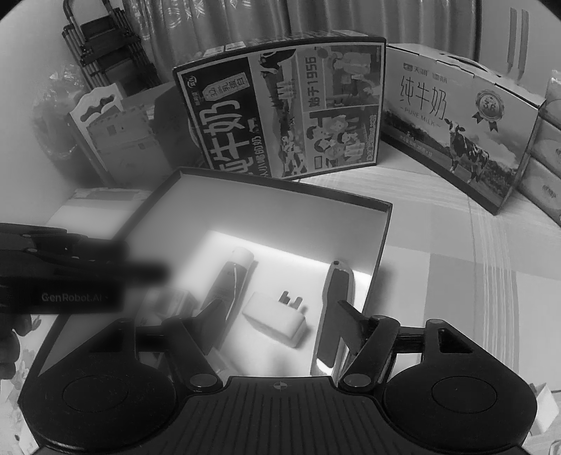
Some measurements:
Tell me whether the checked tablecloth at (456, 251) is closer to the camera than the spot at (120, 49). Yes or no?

Yes

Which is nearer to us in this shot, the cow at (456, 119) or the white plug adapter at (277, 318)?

white plug adapter

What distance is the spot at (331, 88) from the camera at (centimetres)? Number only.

30.7

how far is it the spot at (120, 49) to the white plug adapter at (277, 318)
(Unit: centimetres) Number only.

175.6

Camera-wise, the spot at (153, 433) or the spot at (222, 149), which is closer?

spot at (153, 433)

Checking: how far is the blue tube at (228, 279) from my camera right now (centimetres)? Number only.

29.6

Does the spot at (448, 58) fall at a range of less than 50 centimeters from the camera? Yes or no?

Yes

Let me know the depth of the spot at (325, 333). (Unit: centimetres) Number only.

24.6

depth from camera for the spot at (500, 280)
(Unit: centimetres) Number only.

25.5

